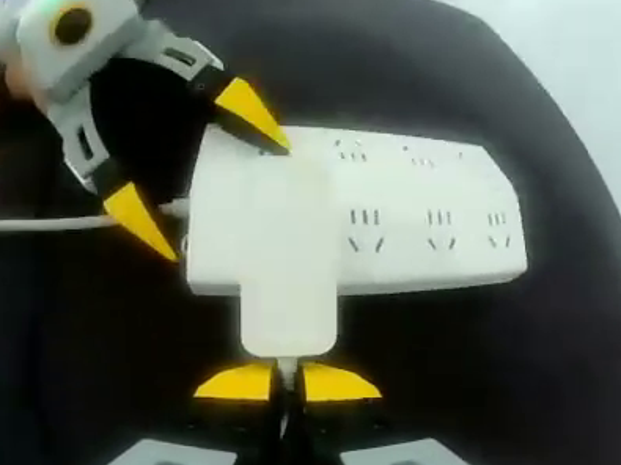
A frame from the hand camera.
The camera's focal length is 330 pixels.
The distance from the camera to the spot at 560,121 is 353 millimetres.
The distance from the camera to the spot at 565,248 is 231 millimetres.
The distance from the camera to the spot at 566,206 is 261 millimetres.
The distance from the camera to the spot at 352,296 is 179 millimetres.
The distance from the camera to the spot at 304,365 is 103 millimetres.
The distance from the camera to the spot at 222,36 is 287 millimetres.
